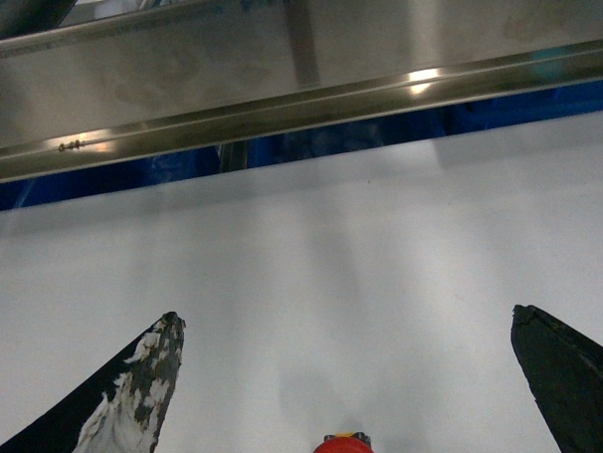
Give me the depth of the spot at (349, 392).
Approximately 27.0 cm
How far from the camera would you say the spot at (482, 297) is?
Approximately 28.7 cm
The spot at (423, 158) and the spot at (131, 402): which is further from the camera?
The spot at (423, 158)
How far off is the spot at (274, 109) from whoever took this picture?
Approximately 27.7 cm
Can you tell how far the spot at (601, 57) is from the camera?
Approximately 25.7 cm
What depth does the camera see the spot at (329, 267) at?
Approximately 32.0 cm
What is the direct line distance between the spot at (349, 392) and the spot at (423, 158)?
Approximately 20.7 cm
